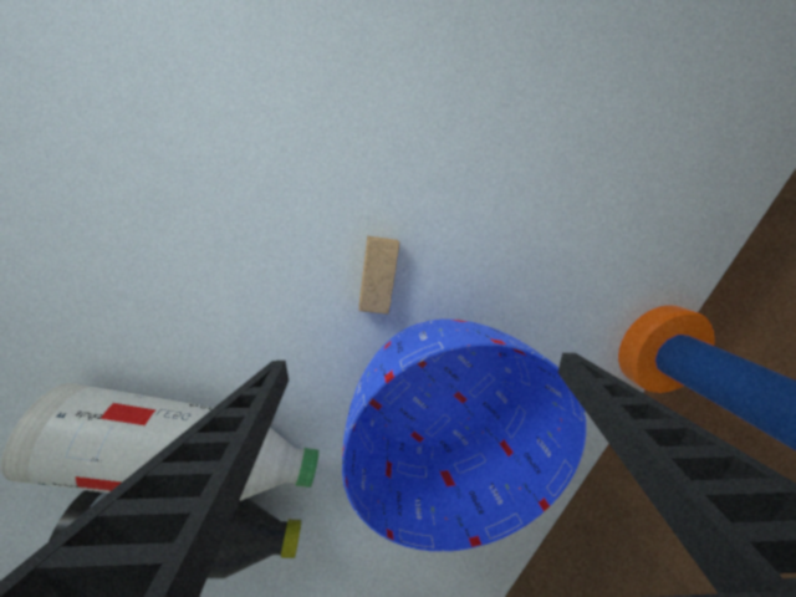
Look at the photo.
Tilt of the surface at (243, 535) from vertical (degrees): 33
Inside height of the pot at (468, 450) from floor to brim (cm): 9.1
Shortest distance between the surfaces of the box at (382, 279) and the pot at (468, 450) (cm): 1.8
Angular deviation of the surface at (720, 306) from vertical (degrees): 0
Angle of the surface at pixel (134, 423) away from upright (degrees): 26
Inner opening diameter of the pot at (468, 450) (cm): 17.5
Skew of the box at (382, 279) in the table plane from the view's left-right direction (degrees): 81
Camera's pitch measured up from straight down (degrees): 19
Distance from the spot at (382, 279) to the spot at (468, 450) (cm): 19.9
